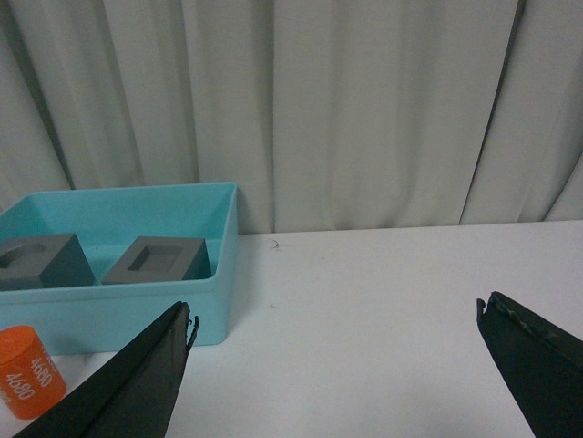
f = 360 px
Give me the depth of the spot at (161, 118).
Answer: roughly 19.7 inches
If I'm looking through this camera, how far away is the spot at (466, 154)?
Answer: roughly 21.6 inches
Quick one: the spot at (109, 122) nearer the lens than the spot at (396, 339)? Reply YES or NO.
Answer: NO
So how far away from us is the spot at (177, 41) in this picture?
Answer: roughly 18.0 inches
